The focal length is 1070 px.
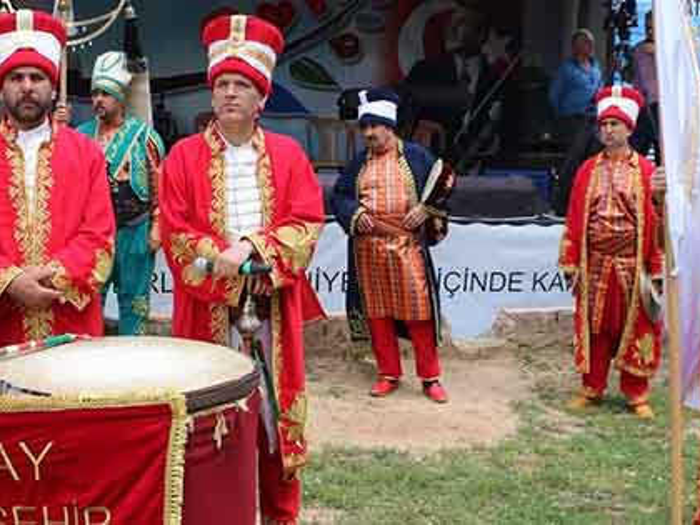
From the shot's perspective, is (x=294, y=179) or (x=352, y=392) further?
(x=352, y=392)

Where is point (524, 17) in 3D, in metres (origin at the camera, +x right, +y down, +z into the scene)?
(1.97, -2.77, 12.07)

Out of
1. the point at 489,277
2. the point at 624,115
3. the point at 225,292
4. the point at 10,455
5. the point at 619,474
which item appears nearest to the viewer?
the point at 10,455

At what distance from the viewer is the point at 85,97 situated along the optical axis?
11.5m

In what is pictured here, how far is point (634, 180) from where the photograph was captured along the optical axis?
5.97 m

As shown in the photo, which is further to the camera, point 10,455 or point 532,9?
point 532,9

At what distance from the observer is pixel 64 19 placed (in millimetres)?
5529

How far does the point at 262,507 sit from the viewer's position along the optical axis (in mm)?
4168

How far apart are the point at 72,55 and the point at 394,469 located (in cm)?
779

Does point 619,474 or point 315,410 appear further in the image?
point 315,410

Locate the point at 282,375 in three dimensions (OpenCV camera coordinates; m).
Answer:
(-0.26, 0.43, 4.03)

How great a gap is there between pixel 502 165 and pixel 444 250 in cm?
413

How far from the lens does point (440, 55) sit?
12.2 meters

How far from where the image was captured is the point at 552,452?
5.43m

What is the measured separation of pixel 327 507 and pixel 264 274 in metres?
1.30

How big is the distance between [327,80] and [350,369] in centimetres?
581

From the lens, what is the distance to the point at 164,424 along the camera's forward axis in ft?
8.63

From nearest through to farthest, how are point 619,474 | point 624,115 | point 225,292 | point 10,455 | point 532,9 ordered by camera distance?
point 10,455, point 225,292, point 619,474, point 624,115, point 532,9

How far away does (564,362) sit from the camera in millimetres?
7500

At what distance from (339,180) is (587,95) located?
5.08m

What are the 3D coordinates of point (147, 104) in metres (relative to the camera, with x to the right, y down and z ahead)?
(-1.20, -0.94, 6.30)

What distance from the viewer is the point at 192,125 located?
12025 millimetres

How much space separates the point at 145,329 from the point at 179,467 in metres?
3.51
